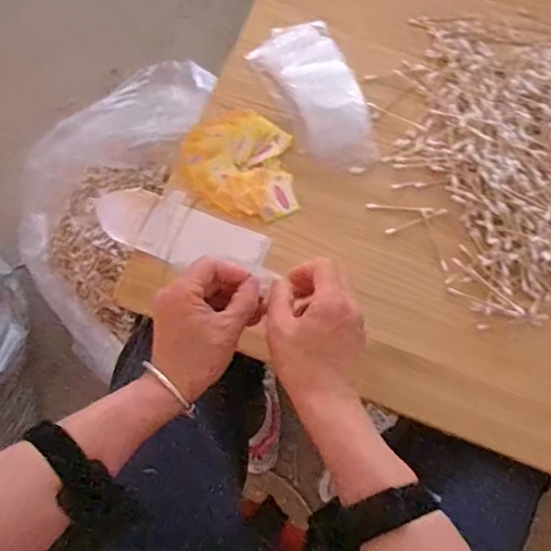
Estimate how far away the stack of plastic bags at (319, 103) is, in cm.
59.8
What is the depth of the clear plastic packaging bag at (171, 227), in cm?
56.1
